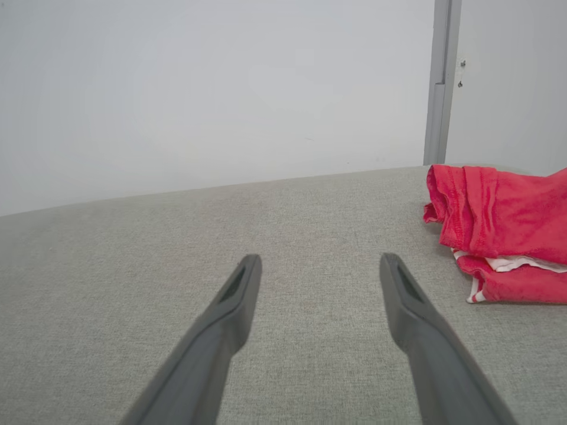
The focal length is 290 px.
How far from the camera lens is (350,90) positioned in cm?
56.3

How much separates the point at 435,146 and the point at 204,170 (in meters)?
0.526

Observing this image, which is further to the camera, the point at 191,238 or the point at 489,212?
the point at 191,238

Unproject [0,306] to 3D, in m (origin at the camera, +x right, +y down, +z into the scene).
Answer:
(-0.300, 0.099, 0.328)

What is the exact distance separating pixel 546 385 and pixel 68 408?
327 millimetres

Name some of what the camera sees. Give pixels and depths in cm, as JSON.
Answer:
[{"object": "garment", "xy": [551, 227], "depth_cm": 22.7}]

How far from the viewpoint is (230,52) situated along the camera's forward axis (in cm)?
54.9

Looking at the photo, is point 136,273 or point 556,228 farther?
point 136,273

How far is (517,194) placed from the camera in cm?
24.8

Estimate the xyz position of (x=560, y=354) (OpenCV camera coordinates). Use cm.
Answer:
(18.6, 9.6, 17.4)

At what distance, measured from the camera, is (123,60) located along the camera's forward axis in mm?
573

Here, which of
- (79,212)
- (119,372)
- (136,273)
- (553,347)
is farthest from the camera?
(79,212)

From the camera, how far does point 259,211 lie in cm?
38.6

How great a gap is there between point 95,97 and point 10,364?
52.6 centimetres

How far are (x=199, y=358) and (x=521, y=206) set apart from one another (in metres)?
0.291

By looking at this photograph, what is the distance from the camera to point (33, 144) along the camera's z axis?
0.685 metres

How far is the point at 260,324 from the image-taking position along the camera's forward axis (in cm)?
24.0

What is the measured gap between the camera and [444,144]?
0.652 m
